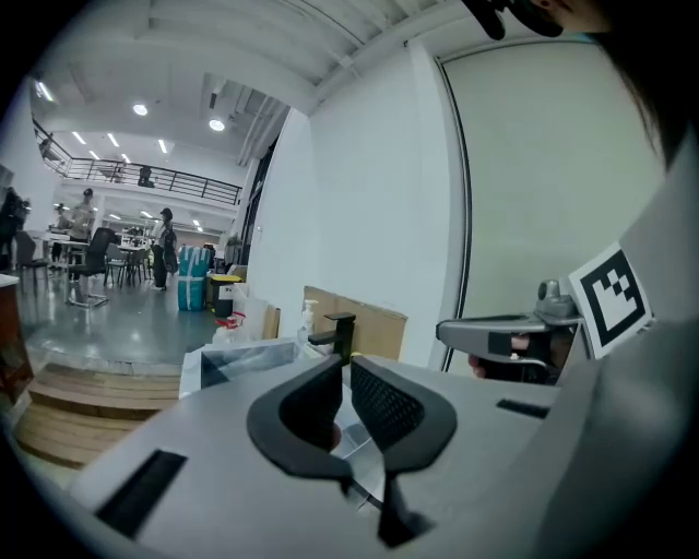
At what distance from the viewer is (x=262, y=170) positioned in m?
4.727

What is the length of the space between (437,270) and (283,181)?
69.84 inches

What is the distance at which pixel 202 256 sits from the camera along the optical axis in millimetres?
1880

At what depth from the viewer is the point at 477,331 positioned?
12.1 centimetres

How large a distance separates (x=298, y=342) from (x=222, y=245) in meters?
5.977

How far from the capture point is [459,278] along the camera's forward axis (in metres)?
0.495

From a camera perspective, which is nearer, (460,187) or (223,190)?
(460,187)

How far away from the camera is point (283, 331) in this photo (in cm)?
110.2

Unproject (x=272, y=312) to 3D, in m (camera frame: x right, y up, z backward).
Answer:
(-0.595, -0.286, -1.205)

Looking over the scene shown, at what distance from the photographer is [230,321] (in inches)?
35.64

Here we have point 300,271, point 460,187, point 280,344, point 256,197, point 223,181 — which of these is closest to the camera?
point 460,187

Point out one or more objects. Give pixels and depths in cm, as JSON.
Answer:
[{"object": "basin", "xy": [246, 359], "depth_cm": 48.5}]

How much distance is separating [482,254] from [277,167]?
2392 millimetres

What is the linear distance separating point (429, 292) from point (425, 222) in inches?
8.01

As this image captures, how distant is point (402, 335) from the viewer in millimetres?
455

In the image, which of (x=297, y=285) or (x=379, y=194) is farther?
(x=297, y=285)

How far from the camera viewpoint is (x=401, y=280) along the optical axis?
0.504 meters

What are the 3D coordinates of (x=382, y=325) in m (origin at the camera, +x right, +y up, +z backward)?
(0.108, -0.158, -0.504)
